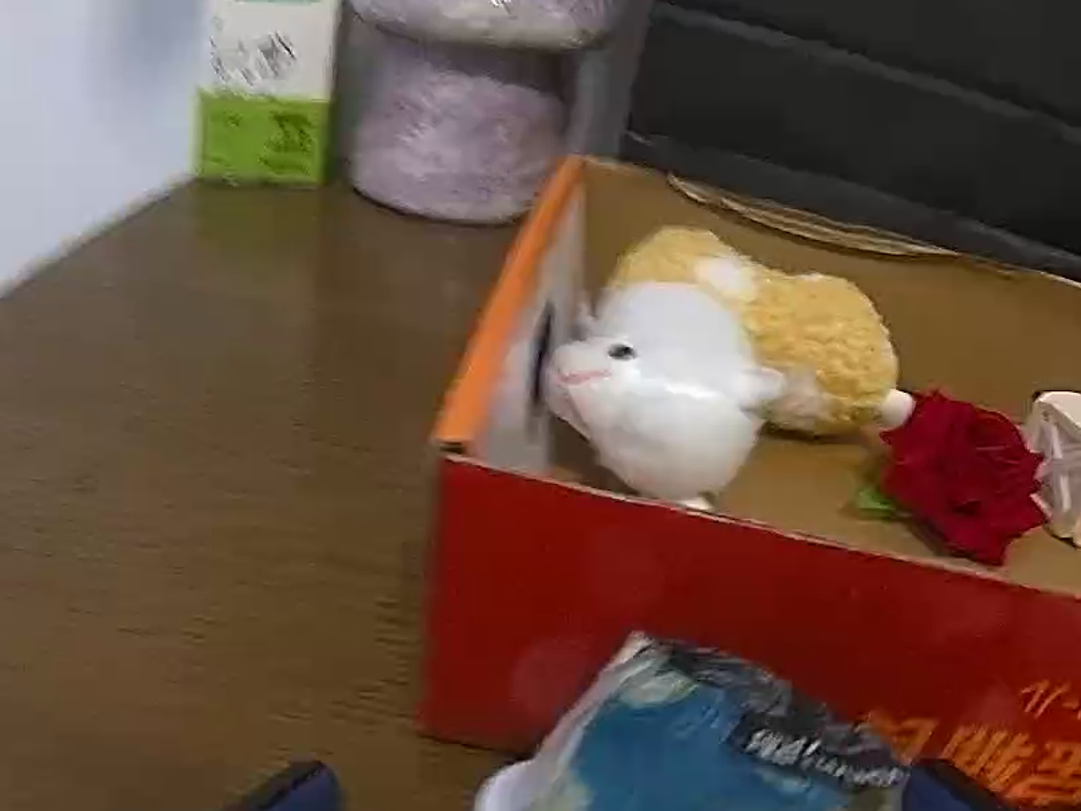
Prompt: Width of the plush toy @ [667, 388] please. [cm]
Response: approx. 6.1 cm

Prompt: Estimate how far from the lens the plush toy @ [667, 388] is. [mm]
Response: approx. 270 mm

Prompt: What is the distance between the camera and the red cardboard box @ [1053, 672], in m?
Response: approx. 0.185 m

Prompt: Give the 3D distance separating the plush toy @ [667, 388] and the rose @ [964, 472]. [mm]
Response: approx. 108 mm

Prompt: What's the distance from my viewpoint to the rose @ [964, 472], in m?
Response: approx. 0.309 m

